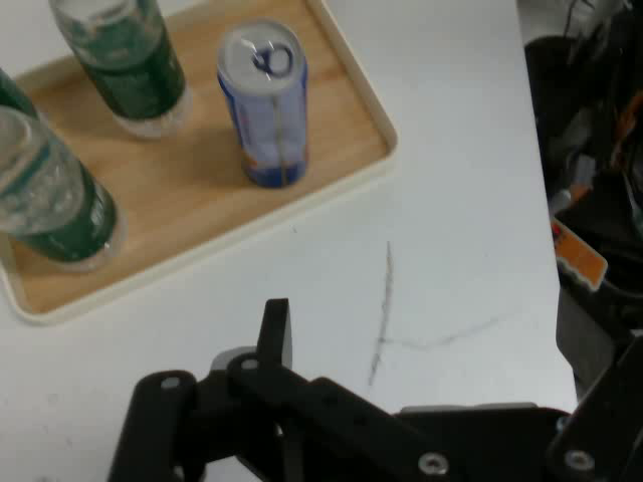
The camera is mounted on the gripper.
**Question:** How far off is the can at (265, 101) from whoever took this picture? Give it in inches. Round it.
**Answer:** 14 in

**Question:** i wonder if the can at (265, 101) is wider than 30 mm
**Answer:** yes

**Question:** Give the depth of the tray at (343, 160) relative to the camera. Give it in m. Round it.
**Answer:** 0.48 m

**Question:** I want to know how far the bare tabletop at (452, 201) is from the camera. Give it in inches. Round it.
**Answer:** 19 in

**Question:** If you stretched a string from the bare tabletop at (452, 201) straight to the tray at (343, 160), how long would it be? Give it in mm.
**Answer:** 92 mm

